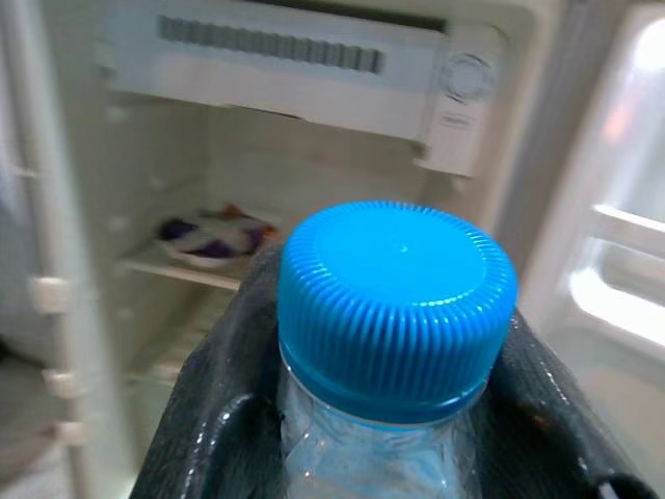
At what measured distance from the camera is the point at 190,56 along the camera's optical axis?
414 mm

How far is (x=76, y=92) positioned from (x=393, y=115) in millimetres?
303

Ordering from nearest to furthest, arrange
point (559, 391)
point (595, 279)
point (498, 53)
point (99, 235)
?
point (559, 391) → point (595, 279) → point (498, 53) → point (99, 235)

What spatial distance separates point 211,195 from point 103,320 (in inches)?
11.94

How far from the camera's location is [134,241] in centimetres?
54.6

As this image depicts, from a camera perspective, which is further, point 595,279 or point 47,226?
point 47,226

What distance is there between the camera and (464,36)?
0.367m

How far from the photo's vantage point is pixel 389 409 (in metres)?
0.057

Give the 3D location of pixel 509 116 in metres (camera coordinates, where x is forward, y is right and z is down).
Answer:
(0.341, 0.143, -0.103)

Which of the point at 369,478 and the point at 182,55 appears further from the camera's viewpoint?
the point at 182,55

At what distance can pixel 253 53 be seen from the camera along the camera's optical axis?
0.406 metres

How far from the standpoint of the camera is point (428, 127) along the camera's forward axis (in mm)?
405

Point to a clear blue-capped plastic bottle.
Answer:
(396, 311)

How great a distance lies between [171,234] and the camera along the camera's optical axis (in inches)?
21.67

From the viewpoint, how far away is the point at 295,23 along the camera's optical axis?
38.9 cm

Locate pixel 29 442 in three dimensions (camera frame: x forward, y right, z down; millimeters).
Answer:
(957, -688, 451)

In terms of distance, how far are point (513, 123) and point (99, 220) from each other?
434 mm

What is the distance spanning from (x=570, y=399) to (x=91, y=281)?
52.4 centimetres
